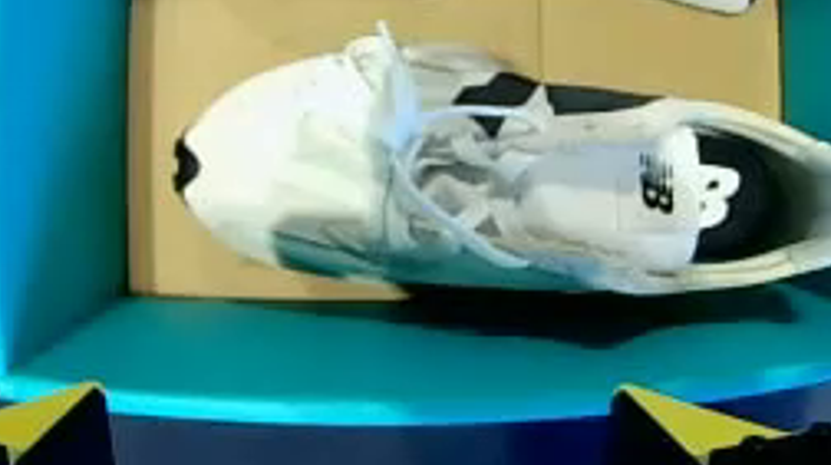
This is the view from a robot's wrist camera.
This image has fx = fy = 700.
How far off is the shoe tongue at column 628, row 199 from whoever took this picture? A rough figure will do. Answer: 9 inches.
